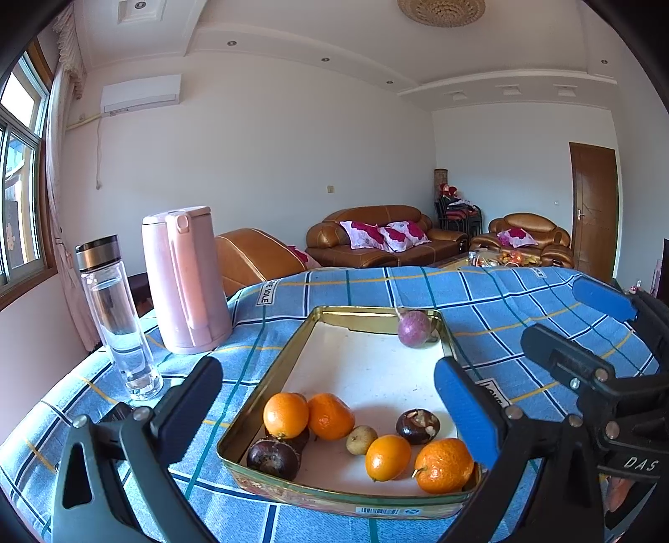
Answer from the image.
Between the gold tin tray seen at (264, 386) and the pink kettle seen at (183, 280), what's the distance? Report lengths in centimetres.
17.0
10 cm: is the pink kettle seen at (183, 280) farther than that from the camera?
yes
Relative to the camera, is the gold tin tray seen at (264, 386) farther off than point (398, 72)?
no
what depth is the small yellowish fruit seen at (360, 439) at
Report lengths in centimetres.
18.3
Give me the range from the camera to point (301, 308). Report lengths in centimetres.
44.8
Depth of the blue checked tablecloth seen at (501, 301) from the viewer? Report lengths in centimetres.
41.1
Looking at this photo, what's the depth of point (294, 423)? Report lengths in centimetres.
17.7
